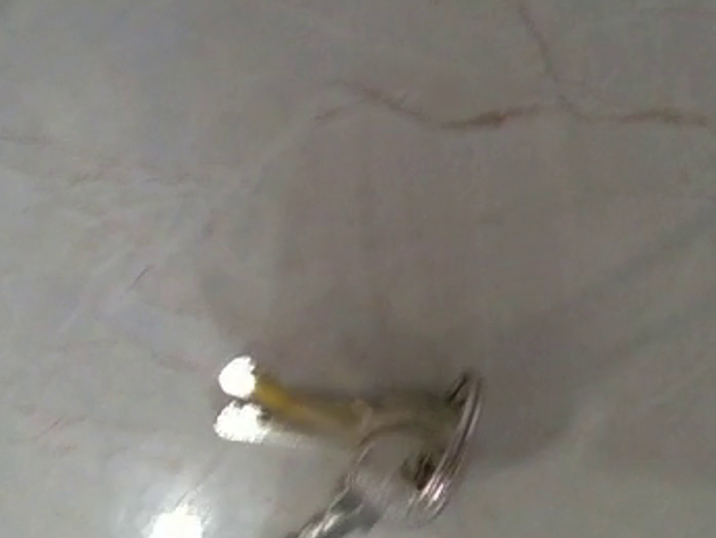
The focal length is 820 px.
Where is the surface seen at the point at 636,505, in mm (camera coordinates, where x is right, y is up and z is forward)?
(42, -36, 122)

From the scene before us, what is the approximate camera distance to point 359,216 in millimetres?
122

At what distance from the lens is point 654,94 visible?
0.379 ft

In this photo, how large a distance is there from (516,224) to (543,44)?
0.025 metres

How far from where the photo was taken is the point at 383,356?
12.5 centimetres

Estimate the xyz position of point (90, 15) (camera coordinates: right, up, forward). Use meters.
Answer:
(-0.040, 0.038, 0.124)

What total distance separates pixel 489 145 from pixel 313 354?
0.041 metres

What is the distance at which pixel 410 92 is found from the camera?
119 millimetres

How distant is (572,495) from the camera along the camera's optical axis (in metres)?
0.123

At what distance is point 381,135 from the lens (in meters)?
0.121

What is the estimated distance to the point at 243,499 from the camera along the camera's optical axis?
130mm

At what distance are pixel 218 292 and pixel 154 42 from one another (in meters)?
0.039

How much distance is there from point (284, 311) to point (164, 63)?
0.135 feet

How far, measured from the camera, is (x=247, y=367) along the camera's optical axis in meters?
0.127

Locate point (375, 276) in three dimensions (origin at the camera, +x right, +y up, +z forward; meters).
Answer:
(0.003, -0.001, 0.123)

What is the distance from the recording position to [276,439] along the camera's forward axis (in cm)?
12.8

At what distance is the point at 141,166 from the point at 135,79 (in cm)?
1.3

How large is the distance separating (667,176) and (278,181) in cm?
5.5
